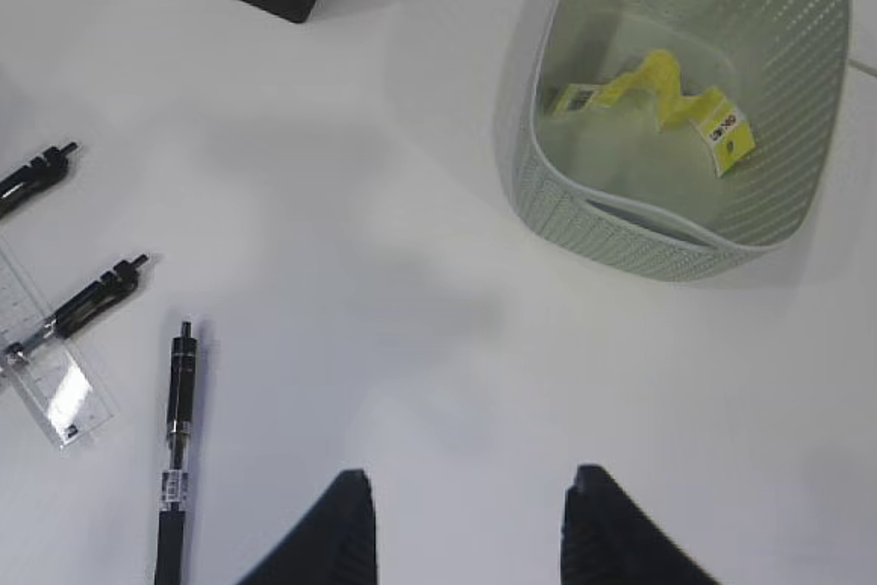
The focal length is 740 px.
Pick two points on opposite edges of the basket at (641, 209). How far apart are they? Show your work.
Physical span: about 16.0 cm
Opposite edges: (518, 139), (830, 139)
Apparent span = 830 - 518 = 312 px
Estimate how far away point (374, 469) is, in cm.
38.5
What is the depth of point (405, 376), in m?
0.401
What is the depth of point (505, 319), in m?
0.419
